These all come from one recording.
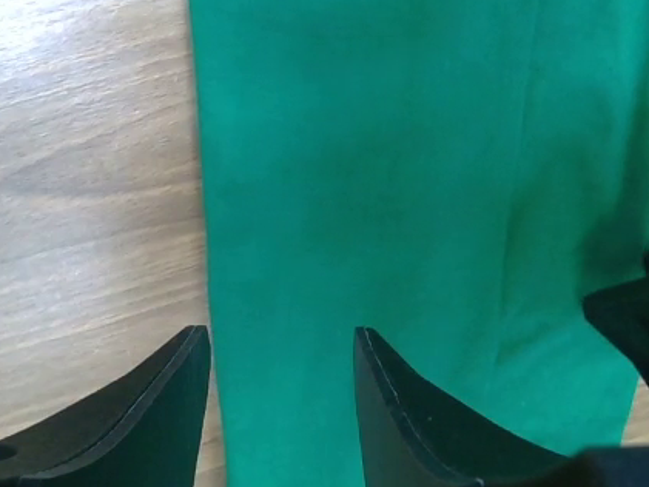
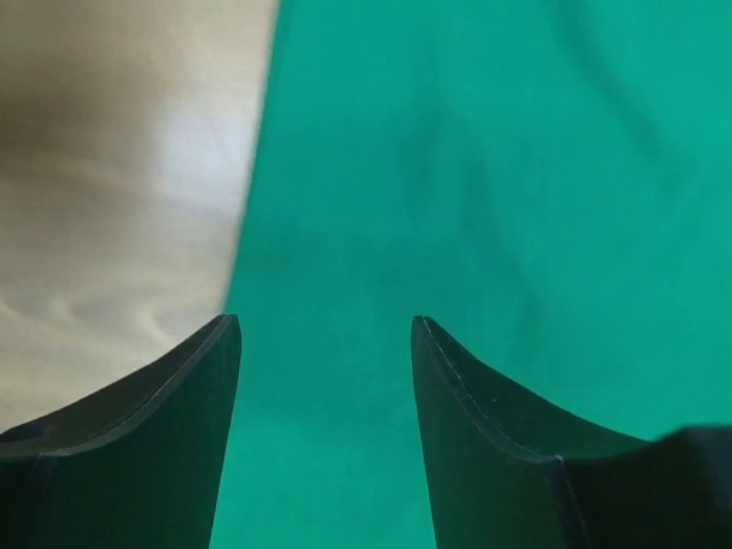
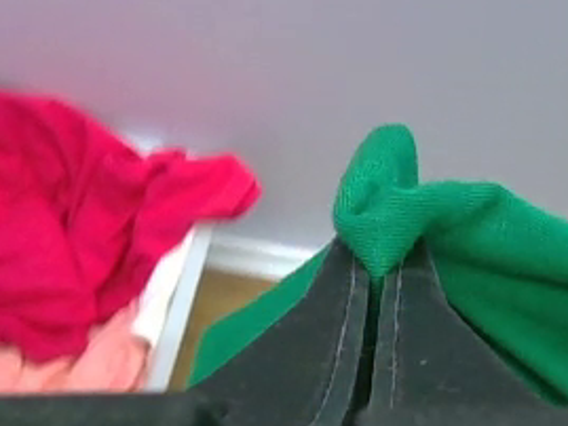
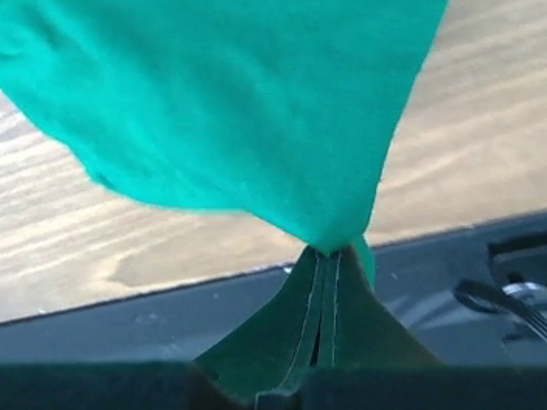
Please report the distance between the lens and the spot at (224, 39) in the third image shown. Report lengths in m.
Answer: 0.64
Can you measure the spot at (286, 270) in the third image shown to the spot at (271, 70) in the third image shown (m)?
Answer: 0.22
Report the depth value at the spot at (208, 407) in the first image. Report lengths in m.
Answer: 0.23
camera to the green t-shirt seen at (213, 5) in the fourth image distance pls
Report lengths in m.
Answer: 0.20
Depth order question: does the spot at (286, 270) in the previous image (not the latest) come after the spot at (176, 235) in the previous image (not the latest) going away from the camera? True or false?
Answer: true
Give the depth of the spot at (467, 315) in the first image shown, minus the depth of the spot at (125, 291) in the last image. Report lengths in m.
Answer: -0.10
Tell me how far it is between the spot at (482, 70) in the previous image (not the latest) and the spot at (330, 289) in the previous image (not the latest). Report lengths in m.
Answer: 0.54
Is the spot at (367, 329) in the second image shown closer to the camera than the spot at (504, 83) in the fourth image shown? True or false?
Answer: false
